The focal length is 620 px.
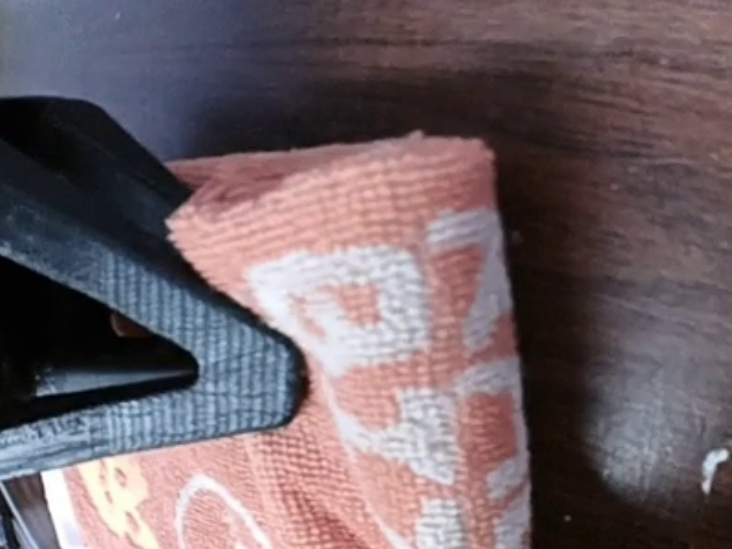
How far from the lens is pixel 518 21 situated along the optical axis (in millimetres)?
81

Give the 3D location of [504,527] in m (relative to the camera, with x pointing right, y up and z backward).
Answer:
(0.016, -0.032, -0.071)

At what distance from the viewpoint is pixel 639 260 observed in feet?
0.236

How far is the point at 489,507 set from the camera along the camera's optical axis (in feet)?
0.232

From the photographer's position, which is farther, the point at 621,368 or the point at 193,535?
the point at 193,535

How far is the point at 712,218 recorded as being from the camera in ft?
0.212

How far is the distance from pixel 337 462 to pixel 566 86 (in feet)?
0.198

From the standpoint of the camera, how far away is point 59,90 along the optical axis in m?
0.223

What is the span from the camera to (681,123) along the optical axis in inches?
2.60

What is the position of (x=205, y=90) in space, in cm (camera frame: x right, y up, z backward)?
(-3.9, 4.3, -13.9)

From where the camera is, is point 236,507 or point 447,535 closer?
point 447,535

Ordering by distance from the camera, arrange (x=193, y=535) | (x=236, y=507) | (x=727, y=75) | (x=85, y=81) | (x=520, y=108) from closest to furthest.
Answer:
(x=727, y=75) < (x=520, y=108) < (x=236, y=507) < (x=193, y=535) < (x=85, y=81)

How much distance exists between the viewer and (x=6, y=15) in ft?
1.005

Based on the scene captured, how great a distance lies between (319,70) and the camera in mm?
111

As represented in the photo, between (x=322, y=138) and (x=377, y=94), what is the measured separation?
0.015 meters

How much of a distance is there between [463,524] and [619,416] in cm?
2.5

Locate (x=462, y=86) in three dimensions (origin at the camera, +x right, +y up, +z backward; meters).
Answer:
(0.014, 0.028, -0.089)

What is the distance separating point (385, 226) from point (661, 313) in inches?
1.41

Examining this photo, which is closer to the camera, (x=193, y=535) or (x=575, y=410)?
(x=575, y=410)

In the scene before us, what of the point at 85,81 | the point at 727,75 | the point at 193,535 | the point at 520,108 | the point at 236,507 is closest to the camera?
the point at 727,75

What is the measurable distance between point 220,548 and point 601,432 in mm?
84

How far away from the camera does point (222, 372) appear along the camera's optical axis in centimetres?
8.8
